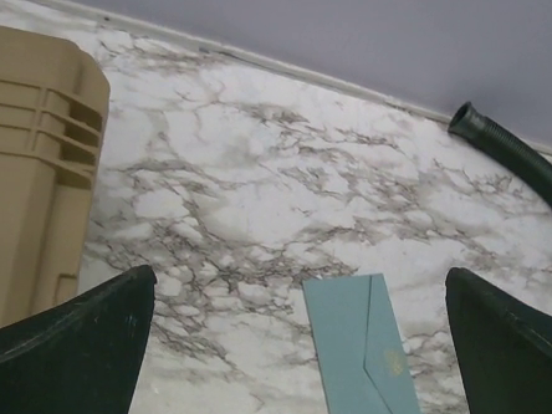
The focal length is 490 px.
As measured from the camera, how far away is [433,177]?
0.72 meters

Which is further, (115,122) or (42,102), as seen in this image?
(115,122)

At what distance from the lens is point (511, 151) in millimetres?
748

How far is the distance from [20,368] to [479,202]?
727 mm

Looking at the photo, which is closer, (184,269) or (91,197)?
(91,197)

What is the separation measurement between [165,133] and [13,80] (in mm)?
282

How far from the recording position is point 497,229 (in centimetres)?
70.5

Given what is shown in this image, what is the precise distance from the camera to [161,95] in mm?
645

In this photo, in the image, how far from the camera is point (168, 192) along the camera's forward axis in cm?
58.1

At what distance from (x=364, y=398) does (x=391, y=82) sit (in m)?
0.47

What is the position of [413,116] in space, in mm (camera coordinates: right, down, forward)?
(221, -145, 768)

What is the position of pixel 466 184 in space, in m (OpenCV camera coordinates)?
(0.296, -0.035, 0.731)

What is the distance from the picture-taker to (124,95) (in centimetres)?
62.9

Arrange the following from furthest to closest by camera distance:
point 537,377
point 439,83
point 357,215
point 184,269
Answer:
1. point 439,83
2. point 357,215
3. point 184,269
4. point 537,377

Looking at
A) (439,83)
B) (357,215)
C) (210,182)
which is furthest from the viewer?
(439,83)

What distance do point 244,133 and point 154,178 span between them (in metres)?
0.14

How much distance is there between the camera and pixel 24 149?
318 mm

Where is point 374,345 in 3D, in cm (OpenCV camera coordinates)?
(11.6, 16.2, 56.1)

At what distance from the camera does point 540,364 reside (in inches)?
3.25

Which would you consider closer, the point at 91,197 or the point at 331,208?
the point at 91,197

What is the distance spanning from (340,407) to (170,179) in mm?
322

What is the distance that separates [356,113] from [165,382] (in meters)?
0.46

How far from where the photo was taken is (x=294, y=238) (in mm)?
599
